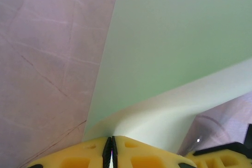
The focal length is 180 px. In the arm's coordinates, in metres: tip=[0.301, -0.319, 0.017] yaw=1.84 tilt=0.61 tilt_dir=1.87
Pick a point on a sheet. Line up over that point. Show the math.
Sheet: at (170, 33)
Going straight down, the gripper lands at: (108, 144)
Offset right in the image ~ 0.034 m
Offset up in the image ~ 0.053 m
Image right, in the arm's axes = (cos(yaw), sin(yaw)) = (cos(1.84), sin(1.84)) = (-0.266, 0.964)
Image up, in the arm's axes = (-sin(yaw), cos(yaw)) = (-0.964, -0.266)
Move = offset right * image right + offset up * image up = 0.034 * (-0.266, 0.964) + 0.053 * (-0.964, -0.266) = (-0.060, 0.019) m
Goal = tip + move = (0.301, -0.319) + (-0.060, 0.019) = (0.241, -0.300) m
Distance to move = sqrt((-0.060)**2 + 0.019**2) = 0.063 m
Already lined up (within 0.02 m)? 0.063 >= 0.02, so no
